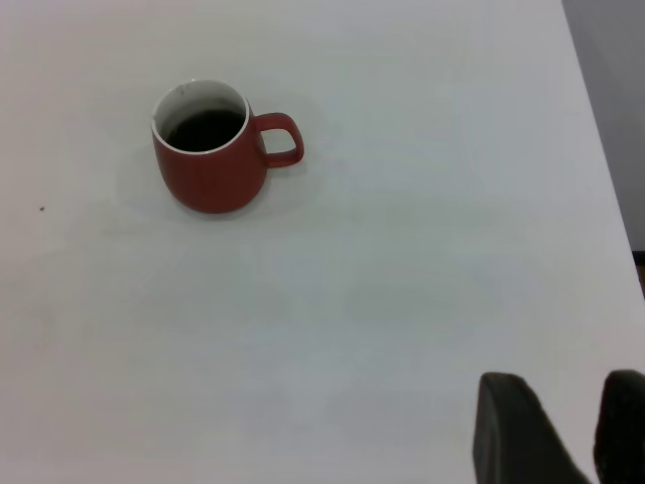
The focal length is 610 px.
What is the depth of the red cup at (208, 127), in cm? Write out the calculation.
Actual span ≈ 11.3 cm
Endpoints: (176, 88), (259, 190)
Span in the image = √((259 - 176)² + (190 - 88)²) = 132 px
Distance = focal length · actual span / span in the image = 610 · 11.3 / 132 = 52.2 cm
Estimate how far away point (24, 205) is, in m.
0.579
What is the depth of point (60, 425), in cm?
47.8
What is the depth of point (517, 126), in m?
0.637
